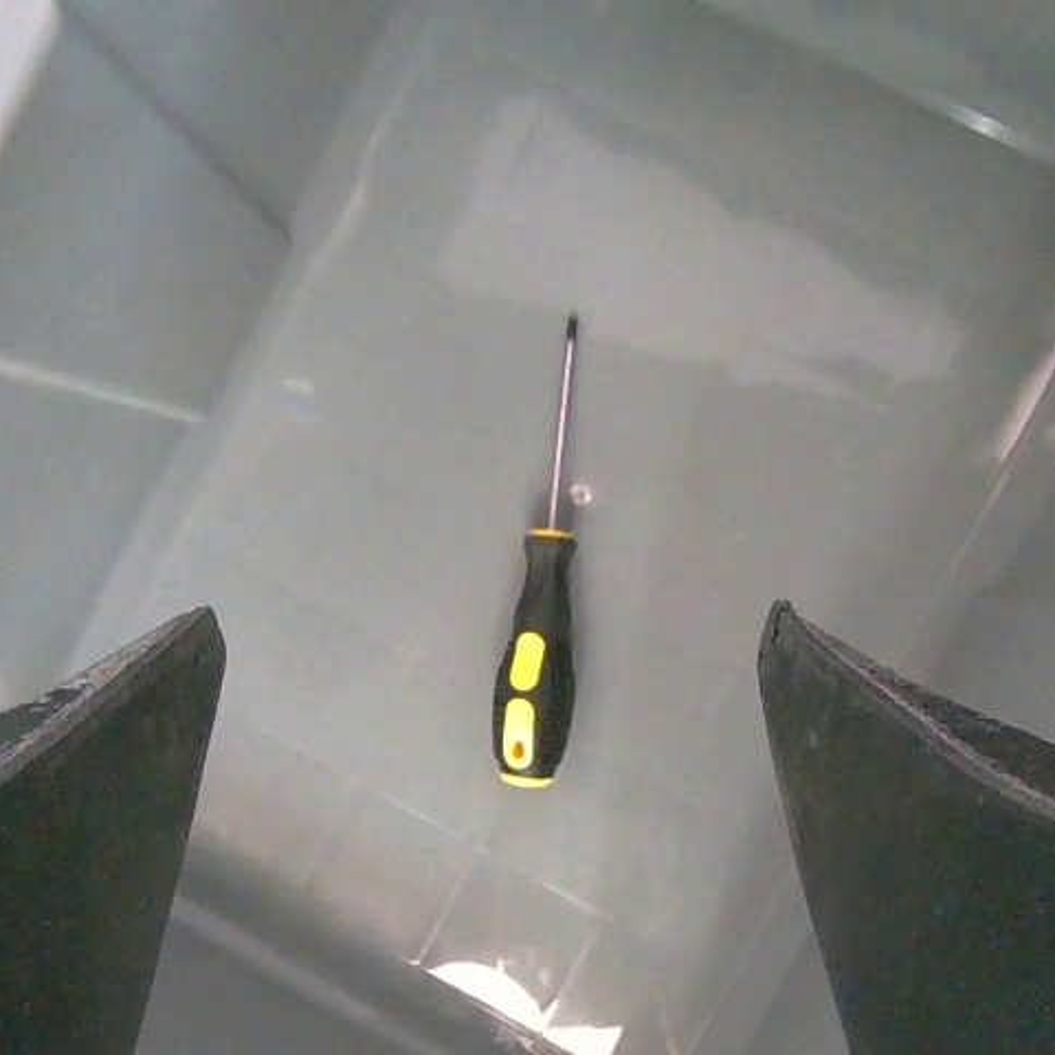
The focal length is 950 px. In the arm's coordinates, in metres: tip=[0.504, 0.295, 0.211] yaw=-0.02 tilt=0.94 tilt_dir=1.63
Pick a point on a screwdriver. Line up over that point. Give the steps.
Screwdriver: pixel (532, 713)
Spot straight below the gripper: (544, 598)
Gap right in the image ≈ -0.003 m
Gap up in the image ≈ -0.037 m
Image right, in the arm's axes = (cos(yaw), sin(yaw)) = (cos(-0.02), sin(-0.02)) = (1.000, -0.020)
Image up, in the arm's axes = (-sin(yaw), cos(yaw)) = (0.020, 1.000)
Move = gap right × image right + gap up × image up = -0.003 × (1.000, -0.020) + (-0.037) × (0.020, 1.000) = (-0.004, -0.037) m
Target = tip + move = (0.504, 0.295) + (-0.004, -0.037) = (0.500, 0.258) m
Distance to move = √((-0.004)² + (-0.037)²) = 0.037 m
Lined up to begin with (within 0.02 m)? 0.037 ≥ 0.02, so no
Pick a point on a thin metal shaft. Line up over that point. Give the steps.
Thin metal shaft: pixel (570, 341)
Spot straight below the gripper: (544, 598)
Gap right in the image ≈ 0.008 m
Gap up in the image ≈ 0.089 m
Image right, in the arm's axes = (cos(yaw), sin(yaw)) = (cos(-0.02), sin(-0.02)) = (1.000, -0.020)
Image up, in the arm's axes = (-sin(yaw), cos(yaw)) = (0.020, 1.000)
Move = gap right × image right + gap up × image up = 0.008 × (1.000, -0.020) + 0.089 × (0.020, 1.000) = (0.010, 0.089) m
Target = tip + move = (0.504, 0.295) + (0.010, 0.089) = (0.514, 0.384) m
Distance to move = √(0.010² + 0.089²) = 0.090 m
Lined up to begin with (within 0.02 m)? 0.090 ≥ 0.02, so no
